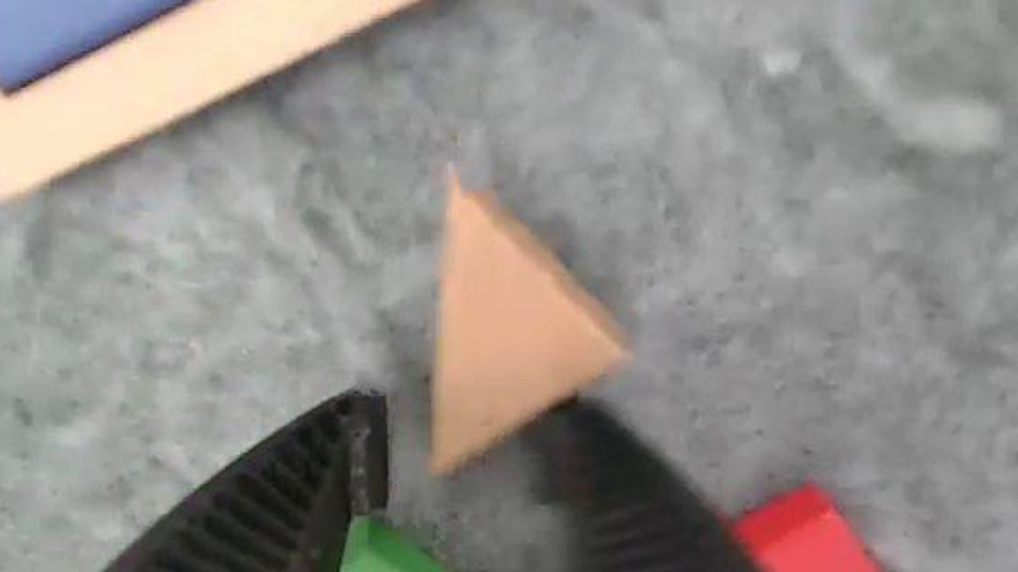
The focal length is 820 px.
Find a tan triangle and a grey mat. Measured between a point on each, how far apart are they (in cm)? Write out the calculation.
Tan triangle: pixel (510, 318), depth ≈ 11.5 cm
Grey mat: pixel (798, 114), depth ≈ 11.2 cm
Gap in the image plane ≈ 4.8 cm
Depth gap = 11.5 - 11.2 = 0.3 cm
Straight-line distance = √(gap in the image plane² + depth gap²) = √(4.8² + 0.3²) = 4.8 cm
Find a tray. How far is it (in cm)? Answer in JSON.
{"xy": [303, 22], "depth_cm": 9.6}
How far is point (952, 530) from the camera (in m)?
0.144
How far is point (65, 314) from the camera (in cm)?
11.6
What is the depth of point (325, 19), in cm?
9.6
